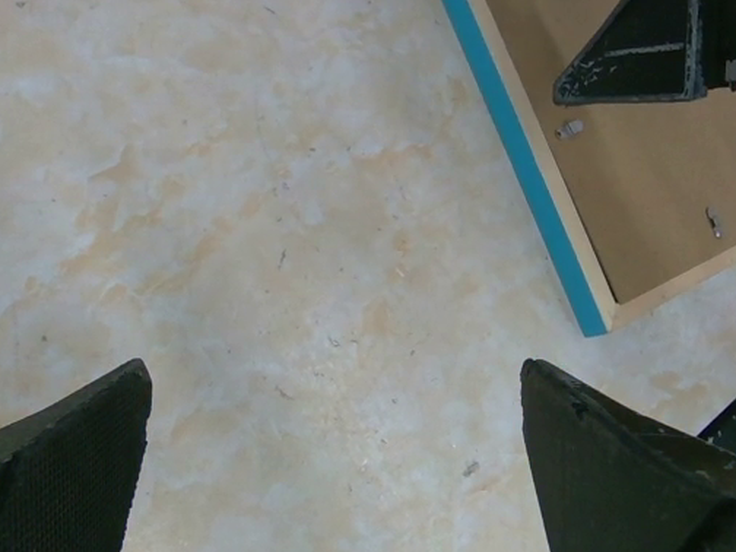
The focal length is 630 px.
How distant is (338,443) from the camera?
32.2 cm

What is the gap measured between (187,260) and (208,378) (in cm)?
5.9

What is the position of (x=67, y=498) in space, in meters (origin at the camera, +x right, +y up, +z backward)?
(-0.049, -0.036, -0.098)

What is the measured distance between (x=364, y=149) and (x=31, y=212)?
0.589 ft

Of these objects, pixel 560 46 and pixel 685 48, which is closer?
pixel 685 48

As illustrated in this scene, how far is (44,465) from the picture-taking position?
0.296ft

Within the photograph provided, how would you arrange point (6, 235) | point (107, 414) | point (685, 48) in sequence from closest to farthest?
1. point (107, 414)
2. point (6, 235)
3. point (685, 48)

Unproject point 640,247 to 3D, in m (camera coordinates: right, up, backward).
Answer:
(0.178, 0.018, -0.423)

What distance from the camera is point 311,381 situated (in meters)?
0.323

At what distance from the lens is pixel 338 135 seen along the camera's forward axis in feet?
1.185

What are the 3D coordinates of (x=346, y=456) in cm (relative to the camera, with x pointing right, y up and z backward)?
(-1.1, -9.3, -32.3)

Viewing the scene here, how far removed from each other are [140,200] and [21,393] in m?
0.104

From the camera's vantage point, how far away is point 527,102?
0.410 metres

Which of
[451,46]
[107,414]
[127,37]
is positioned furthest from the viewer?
[451,46]

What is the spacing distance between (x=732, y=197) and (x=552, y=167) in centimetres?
16.5

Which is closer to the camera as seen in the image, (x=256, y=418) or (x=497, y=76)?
(x=256, y=418)

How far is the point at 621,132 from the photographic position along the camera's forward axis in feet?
1.440

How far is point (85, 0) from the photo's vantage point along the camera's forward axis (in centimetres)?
31.4

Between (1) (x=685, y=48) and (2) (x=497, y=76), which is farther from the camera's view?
(2) (x=497, y=76)

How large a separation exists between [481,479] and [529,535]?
45mm

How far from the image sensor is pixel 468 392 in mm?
363

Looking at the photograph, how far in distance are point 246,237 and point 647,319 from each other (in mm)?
280

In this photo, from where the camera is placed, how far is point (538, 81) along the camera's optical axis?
1.381 feet
